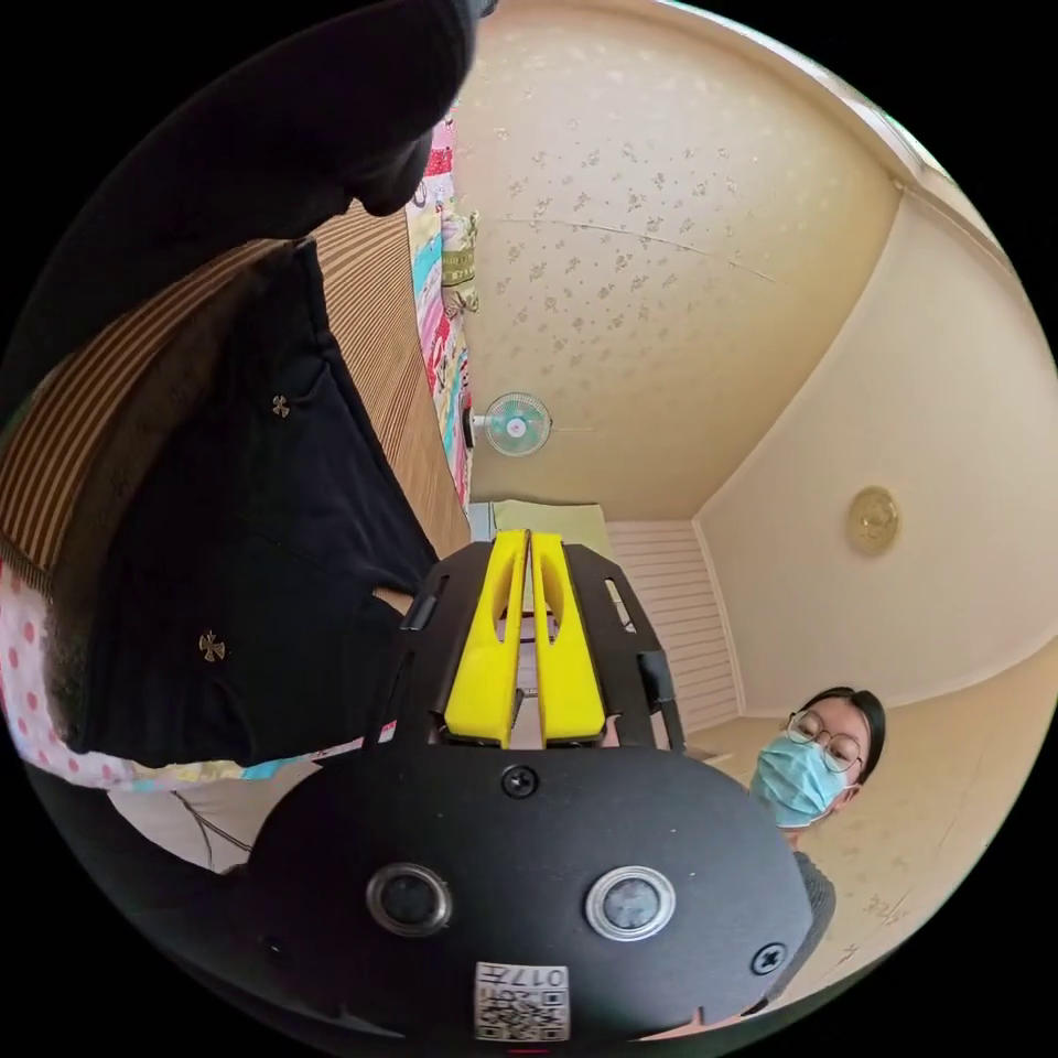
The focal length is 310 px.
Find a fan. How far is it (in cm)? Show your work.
Pixel: (516, 424)
Opposite edges: (494, 401), (540, 448)
Apparent size = √((540 - 494)² + (448 - 401)²) = 66 px
Real size ≈ 44.7 cm
Depth = focal length × real size / apparent size = 310 × 44.7 / 66 = 210.0 cm
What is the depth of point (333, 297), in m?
0.350
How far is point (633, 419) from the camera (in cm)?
243.3
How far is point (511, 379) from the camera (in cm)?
203.9
